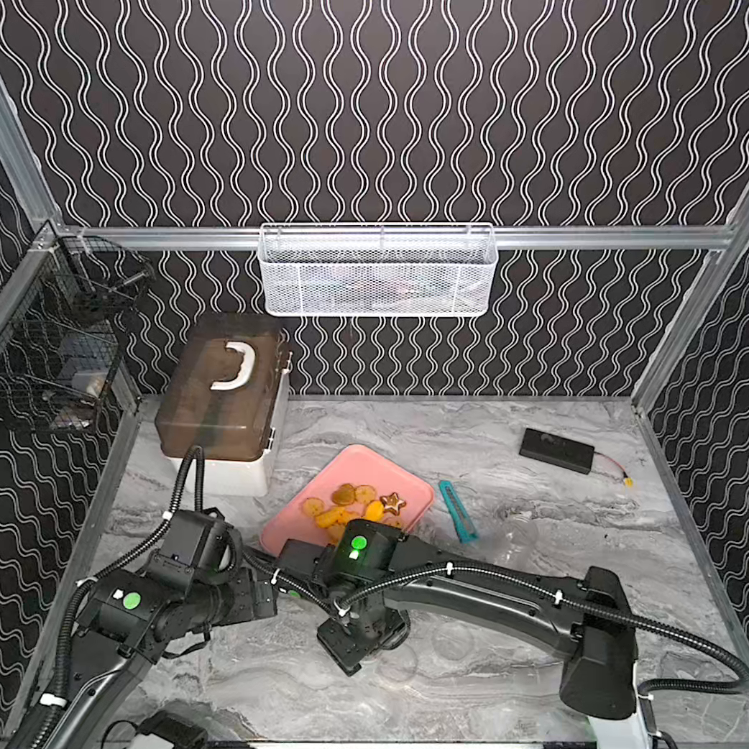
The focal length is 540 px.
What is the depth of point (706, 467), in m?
1.034
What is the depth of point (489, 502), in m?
1.059
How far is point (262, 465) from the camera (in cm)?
96.7
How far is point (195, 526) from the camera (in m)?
0.555
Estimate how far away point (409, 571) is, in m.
0.509
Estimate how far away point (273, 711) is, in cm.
81.9
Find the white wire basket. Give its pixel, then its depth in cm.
(355, 264), 60.8 cm
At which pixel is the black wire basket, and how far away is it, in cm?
(49, 348), 95.6 cm
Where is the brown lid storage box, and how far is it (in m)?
(226, 389), 0.963 m
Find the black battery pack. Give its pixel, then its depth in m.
(542, 446), 1.120 m
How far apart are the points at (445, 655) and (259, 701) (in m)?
0.301
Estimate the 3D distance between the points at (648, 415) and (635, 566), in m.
0.452
